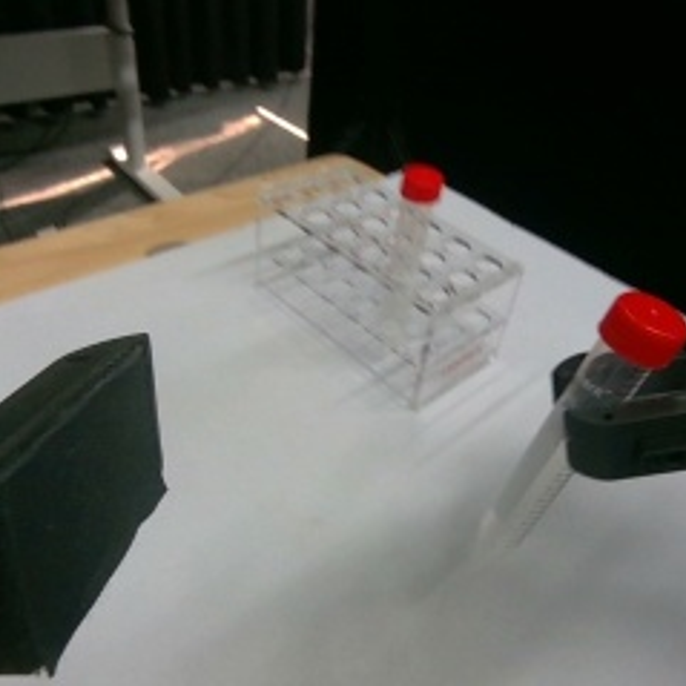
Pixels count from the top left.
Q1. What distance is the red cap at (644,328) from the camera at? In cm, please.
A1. 16.1

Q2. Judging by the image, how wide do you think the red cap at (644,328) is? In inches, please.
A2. 0.8

